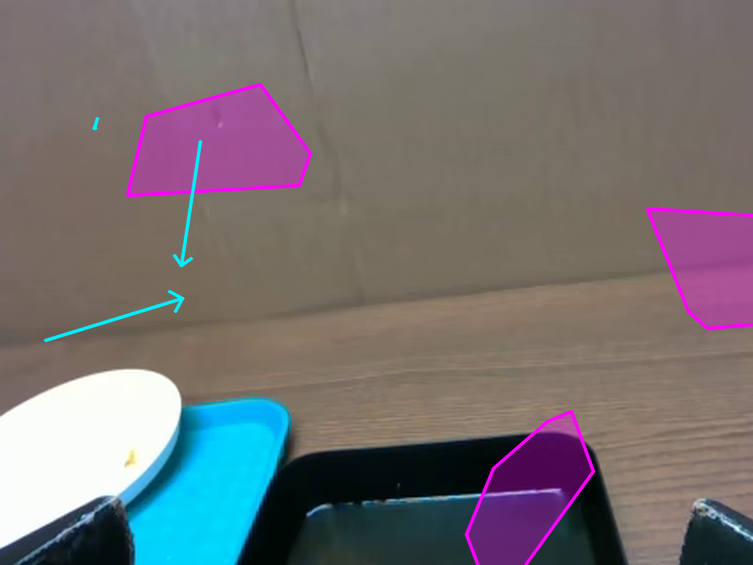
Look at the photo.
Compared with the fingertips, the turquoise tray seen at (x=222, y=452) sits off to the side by 141 millimetres to the left.
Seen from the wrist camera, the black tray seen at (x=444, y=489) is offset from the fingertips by 24 millimetres to the right.
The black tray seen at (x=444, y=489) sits 354 millimetres from the camera.
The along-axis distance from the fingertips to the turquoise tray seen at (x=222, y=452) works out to 286 millimetres.
